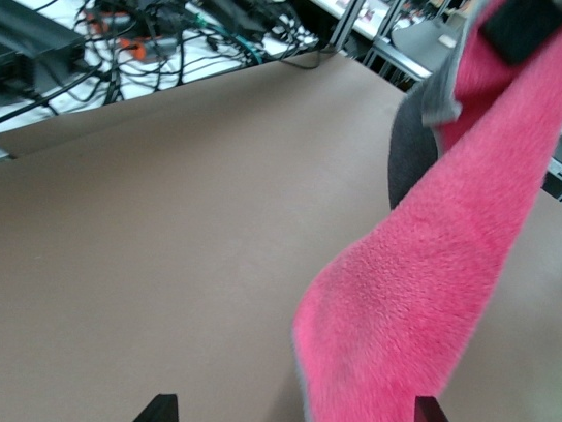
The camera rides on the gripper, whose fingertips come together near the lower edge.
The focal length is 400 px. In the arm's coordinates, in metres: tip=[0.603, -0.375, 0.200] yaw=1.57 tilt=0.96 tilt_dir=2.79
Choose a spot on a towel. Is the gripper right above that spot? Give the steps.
Towel: pixel (434, 279)
Spot straight below the gripper: below the picture
Offset right in the picture ≈ 0.071 m
Offset up in the picture ≈ 0.076 m
Picture right, in the arm's axes = (cos(yaw), sin(yaw)) = (cos(1.57), sin(1.57)) = (0.001, 1.000)
Picture up, in the arm's axes = (-sin(yaw), cos(yaw)) = (-1.000, 0.001)
Move = offset right × picture right + offset up × picture up = 0.071 × (0.001, 1.000) + 0.076 × (-1.000, 0.001) = (-0.076, 0.071) m
Goal = tip + move = (0.603, -0.375) + (-0.076, 0.071) = (0.527, -0.304) m
Length of the move = √((-0.076)² + 0.071²) = 0.104 m
Lined up (within 0.02 m)? 0.104 ≥ 0.02, so no
